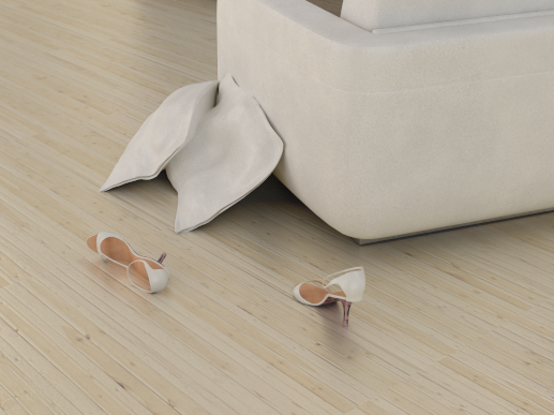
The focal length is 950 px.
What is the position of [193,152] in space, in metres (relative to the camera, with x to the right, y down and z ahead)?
(-0.25, -0.16, 2.84)

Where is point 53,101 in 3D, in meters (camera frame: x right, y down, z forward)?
(-0.87, -0.41, 3.62)

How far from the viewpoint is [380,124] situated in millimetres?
2302

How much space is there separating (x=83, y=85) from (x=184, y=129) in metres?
1.15

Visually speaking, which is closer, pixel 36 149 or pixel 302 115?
pixel 302 115

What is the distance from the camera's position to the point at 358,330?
2.19 metres

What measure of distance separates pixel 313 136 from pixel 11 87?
71.0 inches

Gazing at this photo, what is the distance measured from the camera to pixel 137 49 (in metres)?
4.27

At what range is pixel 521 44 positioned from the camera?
92.7 inches

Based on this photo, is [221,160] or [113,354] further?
[221,160]

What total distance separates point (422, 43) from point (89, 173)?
4.01ft

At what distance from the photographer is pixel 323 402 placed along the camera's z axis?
6.36 feet

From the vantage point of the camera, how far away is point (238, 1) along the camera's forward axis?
2.78 metres

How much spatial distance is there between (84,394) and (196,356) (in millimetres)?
266

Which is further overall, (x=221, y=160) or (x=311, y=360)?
(x=221, y=160)

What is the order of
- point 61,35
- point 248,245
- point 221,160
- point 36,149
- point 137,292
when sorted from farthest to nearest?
point 61,35 > point 36,149 > point 221,160 > point 248,245 > point 137,292

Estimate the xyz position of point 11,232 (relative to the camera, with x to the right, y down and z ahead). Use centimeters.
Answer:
(-74, 7, 261)

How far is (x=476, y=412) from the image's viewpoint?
6.31 feet

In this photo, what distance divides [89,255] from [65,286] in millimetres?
168

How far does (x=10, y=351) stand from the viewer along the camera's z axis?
2.08m

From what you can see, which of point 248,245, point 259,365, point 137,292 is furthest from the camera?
point 248,245

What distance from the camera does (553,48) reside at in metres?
2.40

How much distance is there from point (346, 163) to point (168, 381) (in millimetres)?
713
